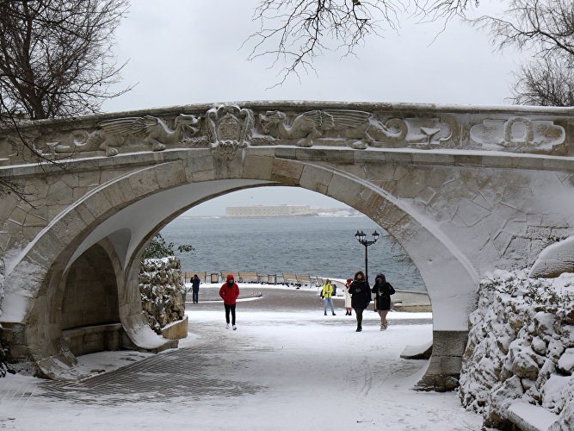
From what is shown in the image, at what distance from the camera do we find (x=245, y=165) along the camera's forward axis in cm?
970

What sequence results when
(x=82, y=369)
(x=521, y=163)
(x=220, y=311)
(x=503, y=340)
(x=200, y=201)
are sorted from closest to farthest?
1. (x=503, y=340)
2. (x=521, y=163)
3. (x=82, y=369)
4. (x=200, y=201)
5. (x=220, y=311)

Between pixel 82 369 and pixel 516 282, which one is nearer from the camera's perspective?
pixel 516 282

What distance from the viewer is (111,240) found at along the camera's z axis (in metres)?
12.5

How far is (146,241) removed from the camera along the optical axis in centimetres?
1314

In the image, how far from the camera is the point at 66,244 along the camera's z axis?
991 centimetres

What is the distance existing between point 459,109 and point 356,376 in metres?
3.62

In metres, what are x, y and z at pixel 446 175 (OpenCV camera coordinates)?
(1.89, -0.48, 9.16)

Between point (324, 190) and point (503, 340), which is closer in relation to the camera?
point (503, 340)

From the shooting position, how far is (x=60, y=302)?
10.8 meters

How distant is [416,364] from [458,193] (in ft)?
9.17

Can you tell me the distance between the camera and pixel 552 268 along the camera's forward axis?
335 inches

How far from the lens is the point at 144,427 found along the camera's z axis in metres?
7.16

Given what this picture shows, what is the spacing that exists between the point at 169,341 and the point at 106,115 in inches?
199

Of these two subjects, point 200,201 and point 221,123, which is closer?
point 221,123

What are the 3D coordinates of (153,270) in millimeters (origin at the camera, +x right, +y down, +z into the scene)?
(-2539, 1040, 14444)

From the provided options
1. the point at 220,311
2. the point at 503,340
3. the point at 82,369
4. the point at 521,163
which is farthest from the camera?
the point at 220,311

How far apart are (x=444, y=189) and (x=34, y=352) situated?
18.2 feet

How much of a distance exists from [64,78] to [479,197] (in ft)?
33.2

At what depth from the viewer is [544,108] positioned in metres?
8.84

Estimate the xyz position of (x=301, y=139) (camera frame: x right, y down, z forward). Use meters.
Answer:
(0.18, -0.95, 9.54)

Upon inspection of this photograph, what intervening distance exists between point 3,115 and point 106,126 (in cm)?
283

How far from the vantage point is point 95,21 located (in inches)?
621
